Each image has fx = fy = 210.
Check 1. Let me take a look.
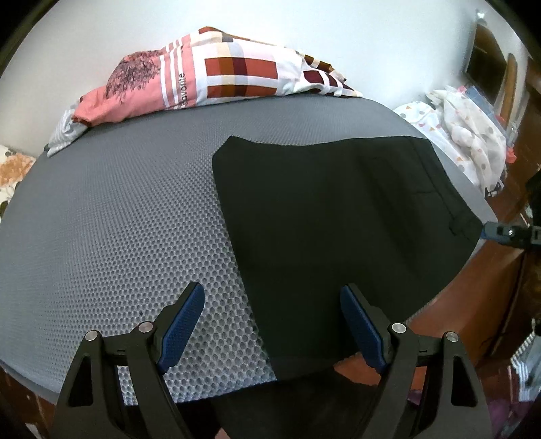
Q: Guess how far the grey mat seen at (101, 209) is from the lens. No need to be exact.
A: 196 mm
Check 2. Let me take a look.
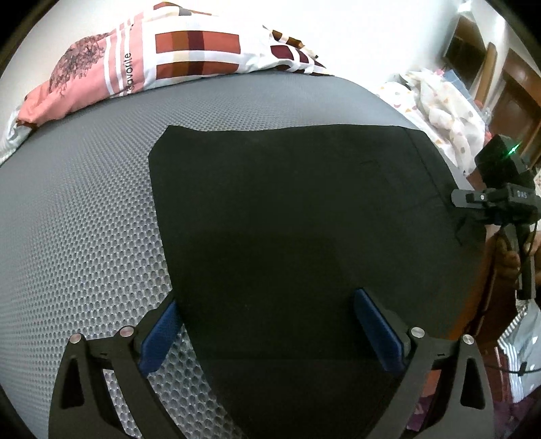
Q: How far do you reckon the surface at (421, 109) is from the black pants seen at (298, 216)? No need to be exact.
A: 937 mm
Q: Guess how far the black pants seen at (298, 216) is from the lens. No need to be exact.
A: 145 mm
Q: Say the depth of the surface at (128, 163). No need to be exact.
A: 164 mm
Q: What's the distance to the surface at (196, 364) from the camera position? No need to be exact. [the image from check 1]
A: 121 mm
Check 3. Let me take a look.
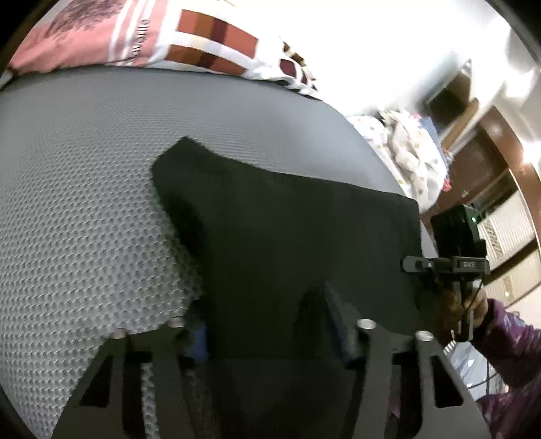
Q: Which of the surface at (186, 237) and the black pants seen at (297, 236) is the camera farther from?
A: the black pants seen at (297, 236)
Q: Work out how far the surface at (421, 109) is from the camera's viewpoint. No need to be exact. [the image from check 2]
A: 615 mm
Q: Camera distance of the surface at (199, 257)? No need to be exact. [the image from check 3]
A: 125 mm
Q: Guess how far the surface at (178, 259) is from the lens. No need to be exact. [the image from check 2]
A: 120 mm
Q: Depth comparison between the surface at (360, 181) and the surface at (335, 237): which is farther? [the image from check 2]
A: the surface at (360, 181)
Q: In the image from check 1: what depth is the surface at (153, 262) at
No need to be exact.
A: 169 mm
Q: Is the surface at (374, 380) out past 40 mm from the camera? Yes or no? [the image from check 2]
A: yes
